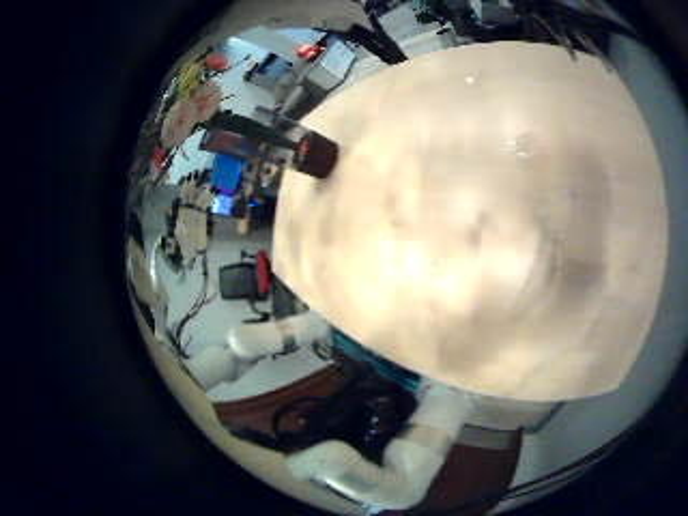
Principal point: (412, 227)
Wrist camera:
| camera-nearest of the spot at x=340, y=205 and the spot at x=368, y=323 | the spot at x=368, y=323 |
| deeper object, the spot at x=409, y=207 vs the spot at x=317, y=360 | the spot at x=317, y=360 |
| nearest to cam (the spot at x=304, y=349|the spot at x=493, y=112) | the spot at x=493, y=112 |
